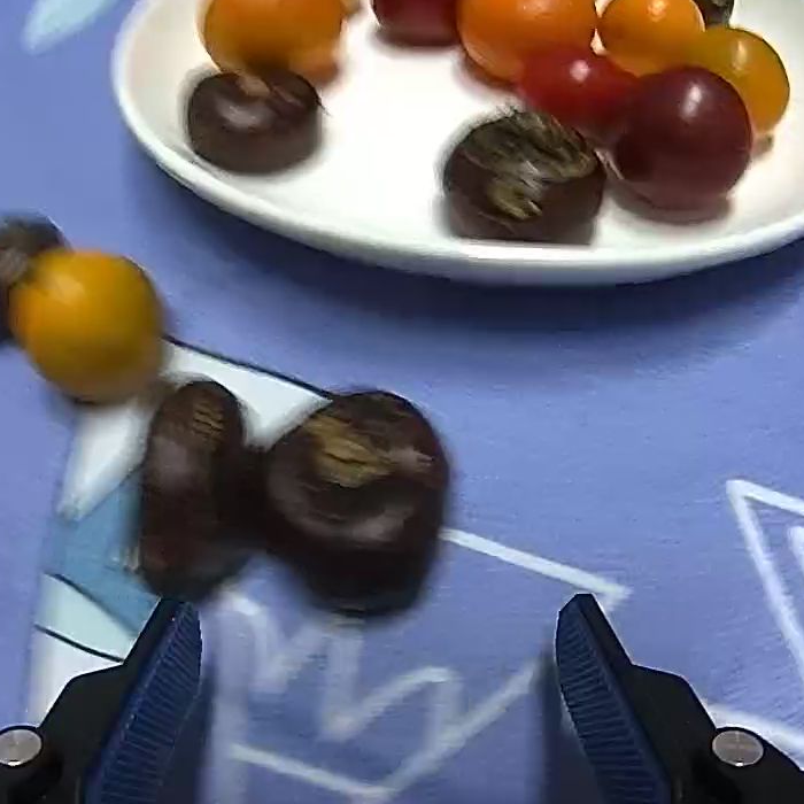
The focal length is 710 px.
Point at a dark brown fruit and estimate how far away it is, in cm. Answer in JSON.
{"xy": [354, 482], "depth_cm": 13.4}
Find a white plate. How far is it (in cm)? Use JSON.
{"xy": [366, 193], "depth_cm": 18.9}
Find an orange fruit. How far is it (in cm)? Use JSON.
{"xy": [86, 312], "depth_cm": 14.9}
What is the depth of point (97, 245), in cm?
20.1
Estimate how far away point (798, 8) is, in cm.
20.0
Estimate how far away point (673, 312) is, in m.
0.169
